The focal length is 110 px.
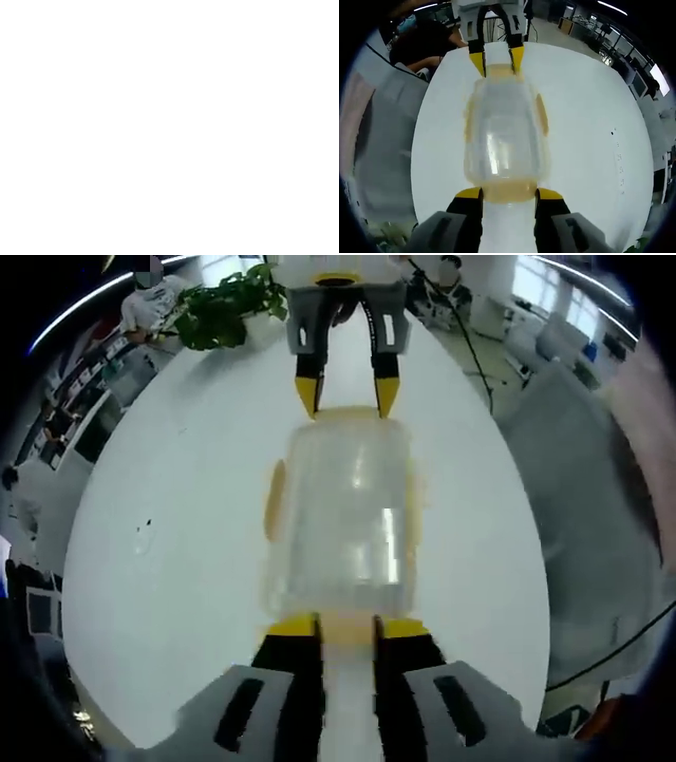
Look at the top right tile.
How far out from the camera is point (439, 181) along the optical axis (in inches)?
7.43

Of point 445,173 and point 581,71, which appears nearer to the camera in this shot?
point 445,173

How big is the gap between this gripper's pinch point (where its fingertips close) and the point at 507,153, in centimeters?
5.7

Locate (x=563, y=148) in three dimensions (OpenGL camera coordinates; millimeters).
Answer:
(123, -28, -220)

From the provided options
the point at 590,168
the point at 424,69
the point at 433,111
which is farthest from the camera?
the point at 424,69

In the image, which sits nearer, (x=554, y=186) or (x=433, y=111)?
(x=554, y=186)

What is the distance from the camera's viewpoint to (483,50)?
13.6 centimetres

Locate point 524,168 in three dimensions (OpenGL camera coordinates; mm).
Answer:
(27, -54, -172)

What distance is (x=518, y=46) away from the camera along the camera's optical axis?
132 millimetres

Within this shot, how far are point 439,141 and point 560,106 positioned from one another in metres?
0.31

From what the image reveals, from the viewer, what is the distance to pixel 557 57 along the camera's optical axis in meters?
0.35

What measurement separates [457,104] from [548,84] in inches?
10.26

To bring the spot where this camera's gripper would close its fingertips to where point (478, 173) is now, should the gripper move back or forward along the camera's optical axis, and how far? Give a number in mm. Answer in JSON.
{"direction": "forward", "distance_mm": 40}

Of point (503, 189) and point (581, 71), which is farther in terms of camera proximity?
point (581, 71)

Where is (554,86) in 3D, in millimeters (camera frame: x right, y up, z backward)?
(136, 143, -282)

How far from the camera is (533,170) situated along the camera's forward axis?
0.569 ft

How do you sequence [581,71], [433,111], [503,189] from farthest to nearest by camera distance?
[581,71]
[433,111]
[503,189]

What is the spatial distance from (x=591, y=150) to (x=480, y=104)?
0.928ft

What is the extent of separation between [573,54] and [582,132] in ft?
1.54

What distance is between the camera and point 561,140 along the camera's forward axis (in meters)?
0.23

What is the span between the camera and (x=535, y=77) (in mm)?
292

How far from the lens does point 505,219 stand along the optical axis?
16.9 centimetres

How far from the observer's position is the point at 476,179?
167 mm

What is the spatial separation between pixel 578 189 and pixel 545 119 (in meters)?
0.18

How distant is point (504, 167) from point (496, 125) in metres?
0.07

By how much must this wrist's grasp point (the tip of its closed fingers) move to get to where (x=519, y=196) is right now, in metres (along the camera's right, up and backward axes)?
(0.002, -0.014, 0.016)

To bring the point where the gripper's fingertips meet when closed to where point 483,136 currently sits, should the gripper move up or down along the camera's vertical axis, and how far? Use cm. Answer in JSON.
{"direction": "up", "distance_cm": 5.3}
